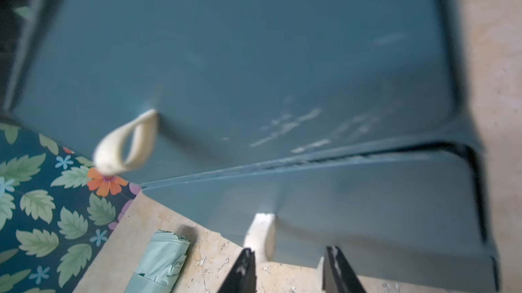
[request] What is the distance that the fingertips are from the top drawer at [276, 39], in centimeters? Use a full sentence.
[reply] Measured at the fingertips, my distance to the top drawer at [276, 39] is 8.4 cm.
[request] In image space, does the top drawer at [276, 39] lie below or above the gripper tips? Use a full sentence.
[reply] In the photo, the top drawer at [276, 39] is above the gripper tips.
